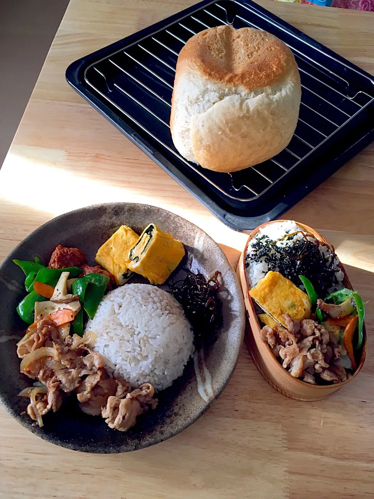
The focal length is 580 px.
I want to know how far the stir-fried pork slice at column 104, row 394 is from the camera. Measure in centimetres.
about 55.9 centimetres
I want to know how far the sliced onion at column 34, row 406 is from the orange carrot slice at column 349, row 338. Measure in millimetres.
about 302 millimetres
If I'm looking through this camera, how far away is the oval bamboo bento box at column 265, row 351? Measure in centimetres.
about 55.5 centimetres
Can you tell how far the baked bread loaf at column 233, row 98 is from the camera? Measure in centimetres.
about 64.0 centimetres
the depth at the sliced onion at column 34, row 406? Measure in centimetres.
about 53.5 centimetres
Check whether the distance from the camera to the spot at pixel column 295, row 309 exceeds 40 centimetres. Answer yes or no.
yes
